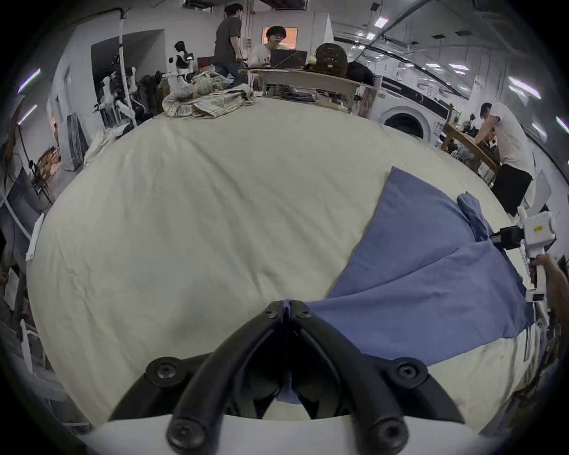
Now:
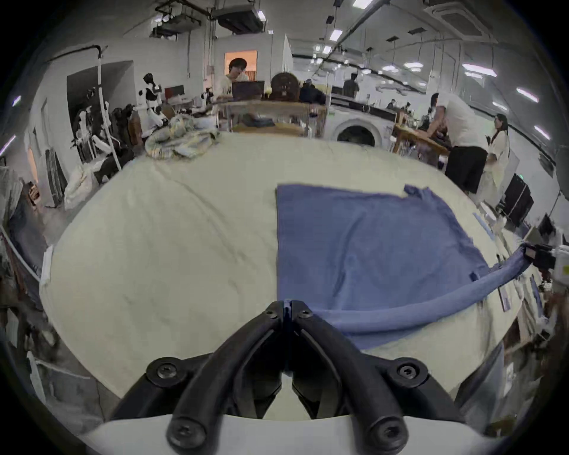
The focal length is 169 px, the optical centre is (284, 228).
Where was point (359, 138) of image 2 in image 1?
[407, 129]
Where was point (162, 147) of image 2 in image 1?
[181, 104]
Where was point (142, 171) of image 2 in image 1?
[153, 130]
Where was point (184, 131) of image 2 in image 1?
[210, 89]
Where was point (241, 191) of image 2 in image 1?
[279, 160]
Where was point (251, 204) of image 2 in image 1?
[294, 181]
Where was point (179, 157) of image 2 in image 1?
[199, 115]
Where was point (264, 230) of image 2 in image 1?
[316, 228]
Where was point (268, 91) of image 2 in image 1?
[312, 61]
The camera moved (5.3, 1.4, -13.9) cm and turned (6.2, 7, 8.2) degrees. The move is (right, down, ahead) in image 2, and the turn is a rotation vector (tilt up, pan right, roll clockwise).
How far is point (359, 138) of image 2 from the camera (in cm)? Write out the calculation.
In image 1: (407, 129)
Lens distortion: too large to triangulate
Depth by eye ≈ 120.9 cm
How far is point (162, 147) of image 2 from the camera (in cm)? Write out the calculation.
In image 1: (181, 104)
Lens distortion: too large to triangulate
Depth by eye ≈ 58.0 cm
